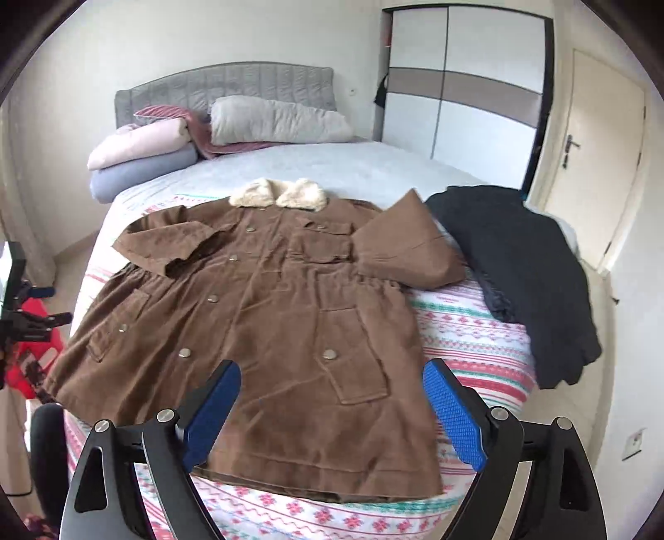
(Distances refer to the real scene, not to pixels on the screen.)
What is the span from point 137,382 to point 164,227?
0.346m

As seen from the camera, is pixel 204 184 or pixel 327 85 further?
pixel 327 85

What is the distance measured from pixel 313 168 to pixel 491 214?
764 mm

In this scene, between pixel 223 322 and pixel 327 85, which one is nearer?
pixel 223 322

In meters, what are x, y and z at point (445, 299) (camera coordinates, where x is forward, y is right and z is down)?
(0.417, 0.196, 0.014)

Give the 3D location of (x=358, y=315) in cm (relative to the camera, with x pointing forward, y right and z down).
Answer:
(35.0, 3.6, 3.2)

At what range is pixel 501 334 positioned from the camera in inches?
13.54

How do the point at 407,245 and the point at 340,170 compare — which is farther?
the point at 340,170

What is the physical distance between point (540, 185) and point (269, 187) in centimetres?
224.0

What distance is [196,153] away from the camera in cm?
116.9

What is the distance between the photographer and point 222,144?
1221mm

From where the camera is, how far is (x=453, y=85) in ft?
5.016

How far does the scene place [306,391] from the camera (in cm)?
25.5

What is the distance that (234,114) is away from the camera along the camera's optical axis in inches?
44.52

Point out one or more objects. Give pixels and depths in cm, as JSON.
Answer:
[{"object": "patterned knit blanket", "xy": [465, 328], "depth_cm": 36.0}, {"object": "cream fleece collar", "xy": [278, 195], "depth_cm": 67.0}, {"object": "large brown corduroy coat", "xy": [266, 332], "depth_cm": 32.7}, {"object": "black coat", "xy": [527, 274], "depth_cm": 35.6}]

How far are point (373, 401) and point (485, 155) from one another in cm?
225.9

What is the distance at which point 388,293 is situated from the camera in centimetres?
37.7

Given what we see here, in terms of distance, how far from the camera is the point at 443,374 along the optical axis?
97 millimetres
